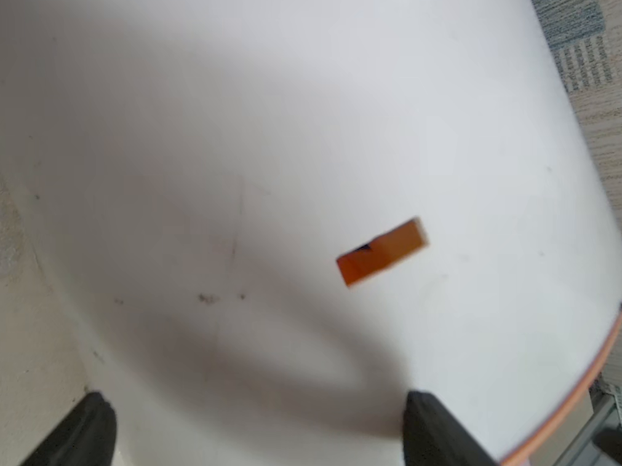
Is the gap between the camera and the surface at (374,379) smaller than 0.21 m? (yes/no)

yes

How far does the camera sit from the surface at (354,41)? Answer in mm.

88 mm

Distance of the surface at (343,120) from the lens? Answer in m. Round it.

0.09 m

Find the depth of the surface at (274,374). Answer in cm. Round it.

10 cm

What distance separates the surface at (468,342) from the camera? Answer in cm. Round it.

11 cm

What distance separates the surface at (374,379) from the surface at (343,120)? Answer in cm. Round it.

6 cm

